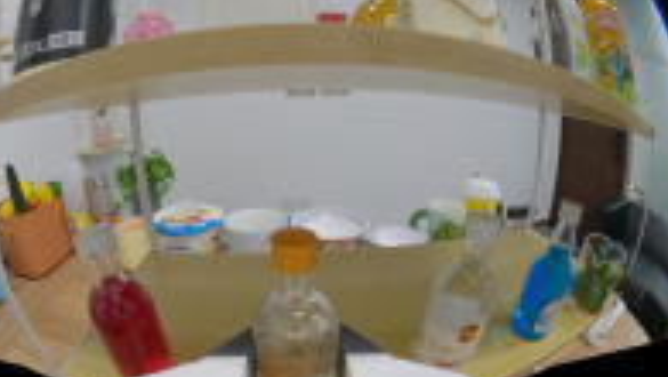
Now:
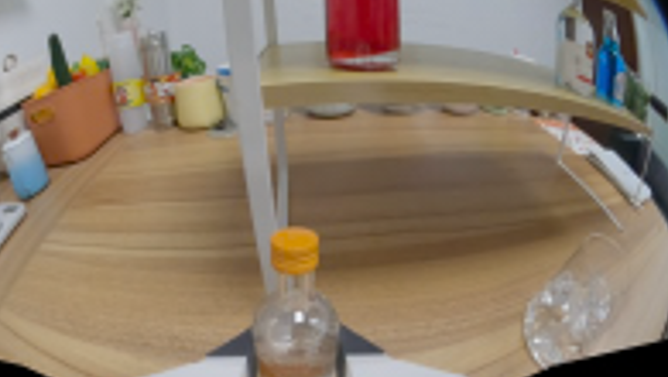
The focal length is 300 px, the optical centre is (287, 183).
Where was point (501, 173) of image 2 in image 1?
hidden
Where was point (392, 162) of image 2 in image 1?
hidden
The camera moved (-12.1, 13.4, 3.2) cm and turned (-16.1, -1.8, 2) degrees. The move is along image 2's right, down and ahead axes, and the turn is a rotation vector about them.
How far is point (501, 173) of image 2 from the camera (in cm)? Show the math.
Match in image 1: hidden, so can't triangulate
Depth ≈ 34.1 cm
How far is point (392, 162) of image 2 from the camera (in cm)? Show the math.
Match in image 1: hidden, so can't triangulate
Depth ≈ 38.4 cm
